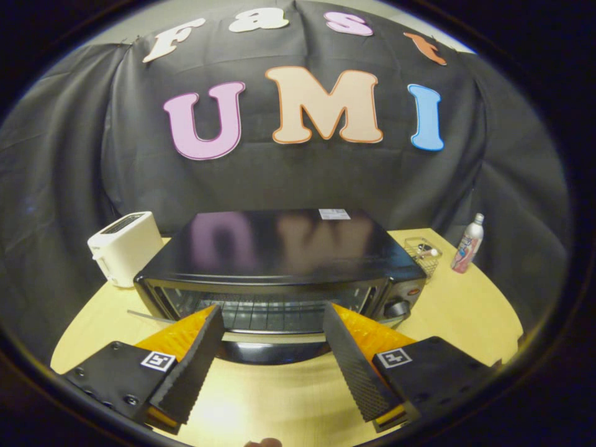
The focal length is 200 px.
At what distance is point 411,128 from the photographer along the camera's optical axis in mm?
536

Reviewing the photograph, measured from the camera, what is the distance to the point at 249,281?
179 millimetres

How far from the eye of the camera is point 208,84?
45.6 centimetres

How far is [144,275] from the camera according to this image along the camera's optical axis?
0.556 ft

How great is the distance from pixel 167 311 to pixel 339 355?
218 millimetres

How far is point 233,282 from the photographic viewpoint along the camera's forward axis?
17.7 centimetres

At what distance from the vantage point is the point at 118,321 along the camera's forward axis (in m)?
0.25

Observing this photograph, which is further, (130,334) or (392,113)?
(392,113)

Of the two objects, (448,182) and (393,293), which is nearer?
(393,293)

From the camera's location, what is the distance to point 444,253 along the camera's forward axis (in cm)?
53.5

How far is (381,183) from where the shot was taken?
24.59 inches

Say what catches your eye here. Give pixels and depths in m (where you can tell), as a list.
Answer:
- clear wire basket (422,254)
- toaster oven (280,266): 0.204 m
- upright bottle (468,244)
- wooden table (453,311)
- white pop-up toaster (125,247): 0.340 m

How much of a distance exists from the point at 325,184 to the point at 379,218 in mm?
242

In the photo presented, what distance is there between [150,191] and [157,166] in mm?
113

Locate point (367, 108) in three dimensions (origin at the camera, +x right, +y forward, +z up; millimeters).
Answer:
(225, 505, 406)

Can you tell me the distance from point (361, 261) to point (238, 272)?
132mm

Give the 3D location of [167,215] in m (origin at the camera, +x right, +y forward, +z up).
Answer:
(-0.481, 0.646, 0.038)

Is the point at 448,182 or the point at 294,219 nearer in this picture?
the point at 294,219
